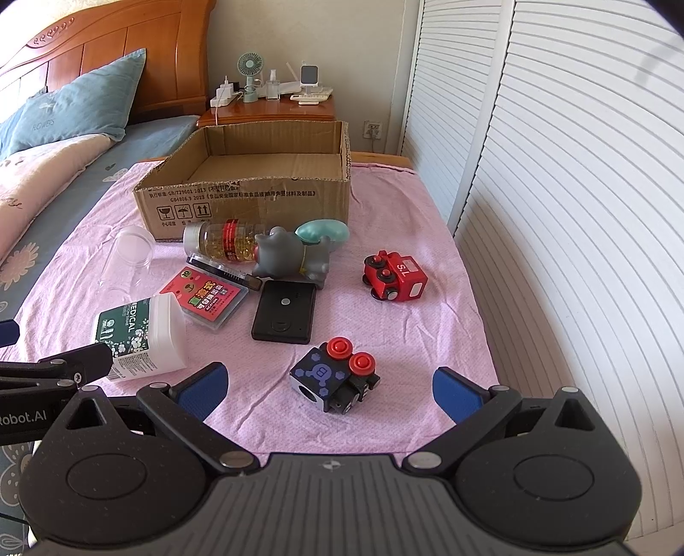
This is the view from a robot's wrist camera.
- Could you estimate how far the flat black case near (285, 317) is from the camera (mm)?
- 276 millimetres.
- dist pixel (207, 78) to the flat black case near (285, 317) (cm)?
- 122.4 centimetres.
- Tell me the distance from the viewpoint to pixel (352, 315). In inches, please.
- 11.5 inches.
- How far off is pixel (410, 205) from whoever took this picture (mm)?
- 424 millimetres.
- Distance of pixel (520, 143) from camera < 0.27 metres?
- No.
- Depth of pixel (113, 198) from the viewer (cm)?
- 43.4 centimetres.
